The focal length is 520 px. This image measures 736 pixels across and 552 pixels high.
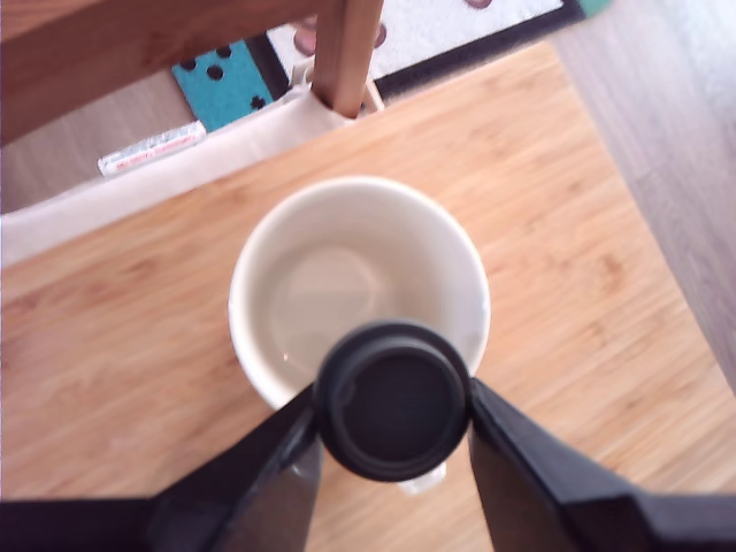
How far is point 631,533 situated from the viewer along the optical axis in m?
0.06

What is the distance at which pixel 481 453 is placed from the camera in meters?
0.11

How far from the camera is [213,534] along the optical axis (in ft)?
0.23

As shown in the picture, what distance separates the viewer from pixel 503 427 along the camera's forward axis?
10.2 centimetres

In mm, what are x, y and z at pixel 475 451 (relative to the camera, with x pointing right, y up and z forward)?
(23, -40, 116)

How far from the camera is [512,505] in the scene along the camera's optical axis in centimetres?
9.5

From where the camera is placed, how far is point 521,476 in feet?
0.29

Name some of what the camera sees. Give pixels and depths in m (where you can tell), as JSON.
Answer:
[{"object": "red coffee cup", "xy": [276, 259]}, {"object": "grey coffee capsule", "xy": [393, 400], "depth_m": 0.116}, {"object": "wooden table", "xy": [574, 207]}]

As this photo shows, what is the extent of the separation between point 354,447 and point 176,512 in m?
0.06

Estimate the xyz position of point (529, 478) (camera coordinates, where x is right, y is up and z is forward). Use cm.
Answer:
(2.6, -3.4, 8.6)

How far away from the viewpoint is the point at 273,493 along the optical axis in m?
0.09

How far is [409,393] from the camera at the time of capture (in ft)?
0.38
